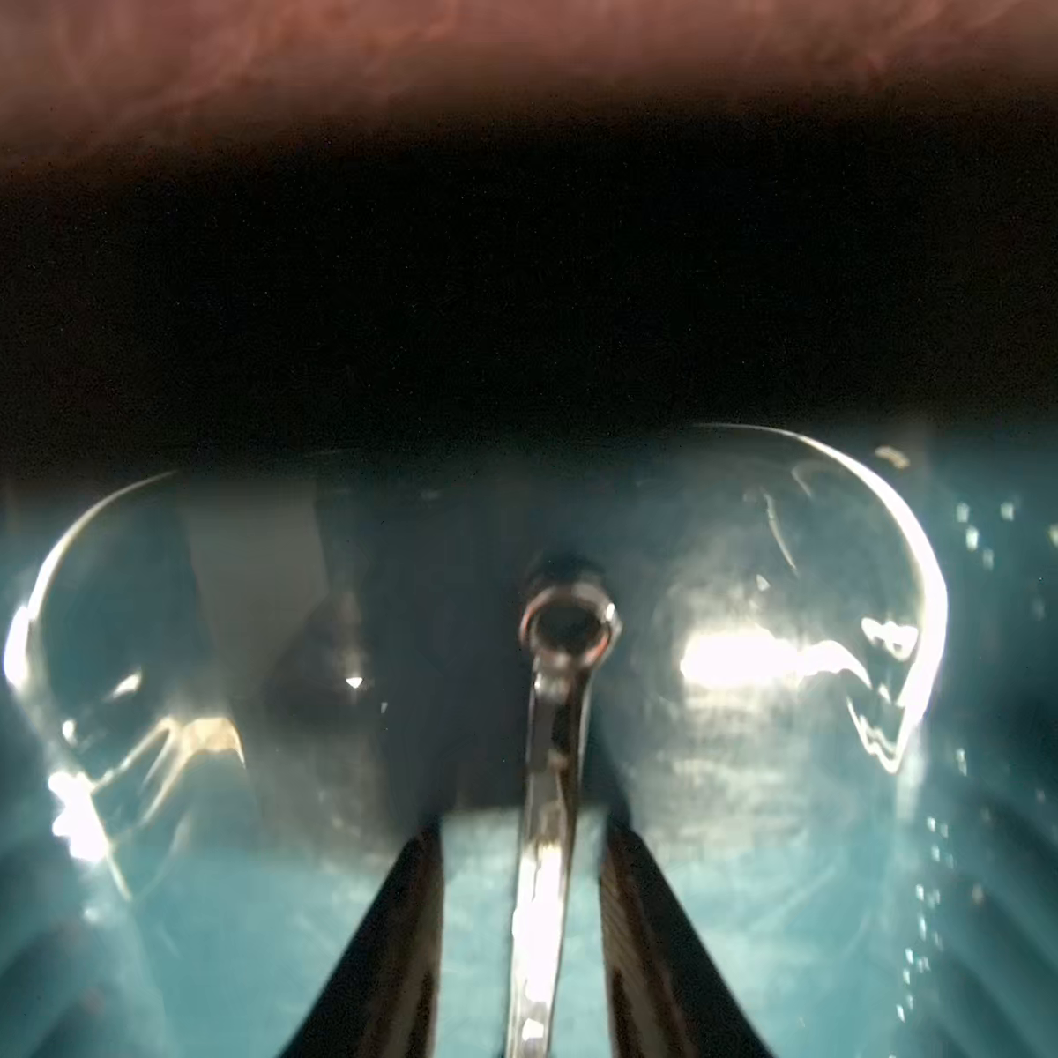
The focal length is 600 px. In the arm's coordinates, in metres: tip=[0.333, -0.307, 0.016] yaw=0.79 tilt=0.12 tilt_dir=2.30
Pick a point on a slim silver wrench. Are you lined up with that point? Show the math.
Slim silver wrench: pixel (553, 762)
Spot straight below the gripper: (523, 861)
Offset right in the picture ≈ 0.004 m
Offset up in the picture ≈ 0.019 m
Picture right, in the arm's axes = (cos(yaw), sin(yaw)) = (cos(0.79), sin(0.79)) = (0.704, 0.710)
Picture up, in the arm's axes = (-sin(yaw), cos(yaw)) = (-0.710, 0.704)
Move = offset right × picture right + offset up × picture up = 0.004 × (0.704, 0.710) + 0.019 × (-0.710, 0.704) = (-0.011, 0.016) m
Goal = tip + move = (0.333, -0.307) + (-0.011, 0.016) = (0.322, -0.291) m
Distance to move = √((-0.011)² + 0.016²) = 0.019 m
Lined up (within 0.02 m)? 0.019 < 0.02, so yes
